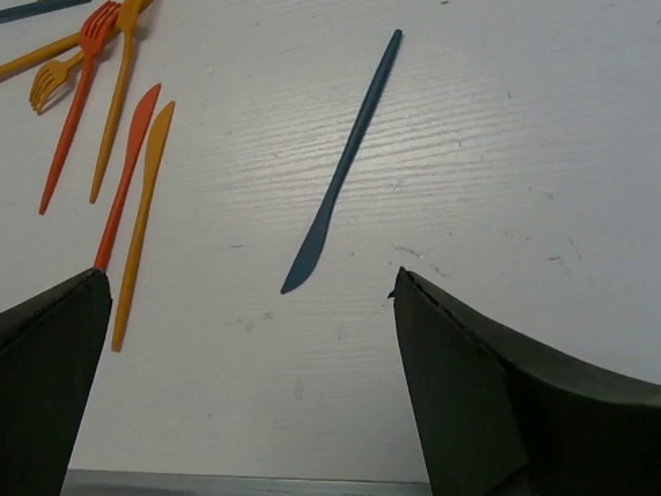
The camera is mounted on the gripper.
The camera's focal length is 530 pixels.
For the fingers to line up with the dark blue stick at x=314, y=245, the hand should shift three centimetres right.
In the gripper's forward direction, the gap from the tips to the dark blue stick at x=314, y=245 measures thirteen centimetres.
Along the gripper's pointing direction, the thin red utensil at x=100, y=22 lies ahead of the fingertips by twenty-nine centimetres.
